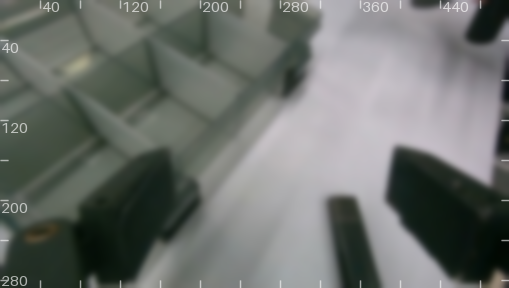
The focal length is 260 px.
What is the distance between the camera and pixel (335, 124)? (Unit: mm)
182 millimeters.
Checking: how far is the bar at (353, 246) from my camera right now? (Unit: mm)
130 millimeters.
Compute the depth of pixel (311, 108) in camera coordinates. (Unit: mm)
186 millimeters.
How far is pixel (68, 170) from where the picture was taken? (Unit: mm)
134 millimeters.
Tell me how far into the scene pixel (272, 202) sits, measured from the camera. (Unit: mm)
145 millimeters.
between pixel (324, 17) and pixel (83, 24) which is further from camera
Pixel (324, 17).
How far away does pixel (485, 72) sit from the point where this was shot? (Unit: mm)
248 millimeters.
